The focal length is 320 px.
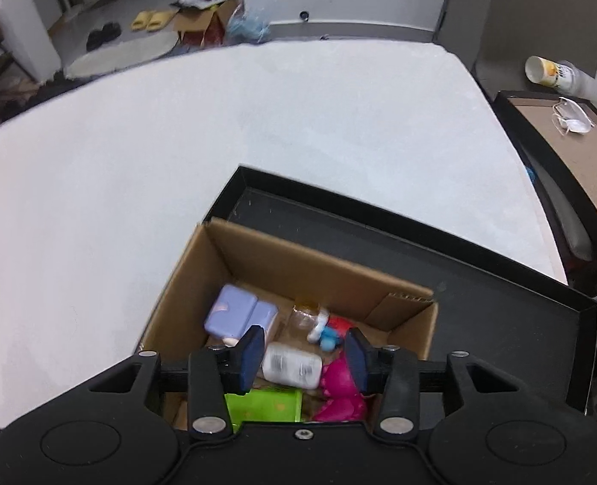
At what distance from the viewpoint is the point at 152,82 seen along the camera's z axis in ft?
1.407

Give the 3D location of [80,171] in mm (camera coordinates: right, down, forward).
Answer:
(-297, -101, 354)

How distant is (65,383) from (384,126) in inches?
18.36

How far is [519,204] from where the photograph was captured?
12.52 inches

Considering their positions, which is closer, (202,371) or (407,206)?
(202,371)

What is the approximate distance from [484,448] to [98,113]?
0.563 meters

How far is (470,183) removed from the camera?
1.091 feet

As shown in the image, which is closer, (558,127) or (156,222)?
(156,222)

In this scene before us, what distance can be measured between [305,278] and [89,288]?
0.237 meters

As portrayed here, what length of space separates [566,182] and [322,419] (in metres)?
0.455

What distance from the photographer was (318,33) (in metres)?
1.243

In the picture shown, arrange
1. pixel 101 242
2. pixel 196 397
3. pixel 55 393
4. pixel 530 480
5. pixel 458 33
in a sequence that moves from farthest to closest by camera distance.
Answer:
1. pixel 458 33
2. pixel 101 242
3. pixel 55 393
4. pixel 196 397
5. pixel 530 480

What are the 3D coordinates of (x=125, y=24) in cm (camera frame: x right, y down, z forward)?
(-107.7, -137.5, 143.0)

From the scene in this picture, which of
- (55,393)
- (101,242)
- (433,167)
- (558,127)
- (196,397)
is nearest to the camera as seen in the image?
(196,397)

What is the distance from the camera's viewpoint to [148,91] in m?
0.417

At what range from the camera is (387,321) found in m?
0.223

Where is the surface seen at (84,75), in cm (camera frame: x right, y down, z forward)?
(-108.1, -86.4, 118.4)

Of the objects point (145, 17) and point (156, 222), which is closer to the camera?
point (156, 222)

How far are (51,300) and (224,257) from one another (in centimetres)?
23.2

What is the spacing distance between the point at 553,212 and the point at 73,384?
63.0 cm

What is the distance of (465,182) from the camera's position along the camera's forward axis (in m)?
0.333

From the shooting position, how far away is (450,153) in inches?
13.86

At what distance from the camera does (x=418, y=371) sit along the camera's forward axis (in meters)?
0.077
